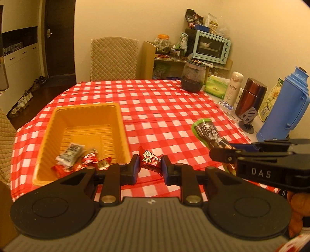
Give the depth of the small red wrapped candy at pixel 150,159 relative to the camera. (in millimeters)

146 millimetres

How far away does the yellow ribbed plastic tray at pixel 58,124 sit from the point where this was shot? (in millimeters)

371 millimetres

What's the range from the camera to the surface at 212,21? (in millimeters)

1189 millimetres

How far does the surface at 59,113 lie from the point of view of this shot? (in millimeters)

388 millimetres

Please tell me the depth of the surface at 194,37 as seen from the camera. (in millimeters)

1203 millimetres

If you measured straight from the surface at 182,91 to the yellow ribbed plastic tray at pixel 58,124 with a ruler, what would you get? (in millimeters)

597 millimetres

